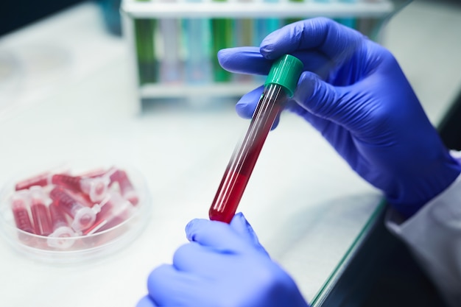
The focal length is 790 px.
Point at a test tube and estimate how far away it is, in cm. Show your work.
Pixel: (255, 137)
Endpoints: (216, 219), (292, 56)
Size in pixels = √((292 - 216)² + (219 - 56)²) = 180 px
Physical size ≈ 10.2 cm
Depth = focal length · physical size / size in pixels = 790 · 10.2 / 180 = 44.8 cm
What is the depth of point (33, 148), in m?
0.571
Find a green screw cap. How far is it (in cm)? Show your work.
Pixel: (286, 73)
Endpoints: (278, 84), (295, 57)
Size in pixels = √((295 - 278)² + (84 - 57)²) = 32 px
Physical size ≈ 1.8 cm
Depth = focal length · physical size / size in pixels = 790 · 1.8 / 32 = 44.4 cm
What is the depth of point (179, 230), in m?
0.489
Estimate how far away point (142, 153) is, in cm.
57.1
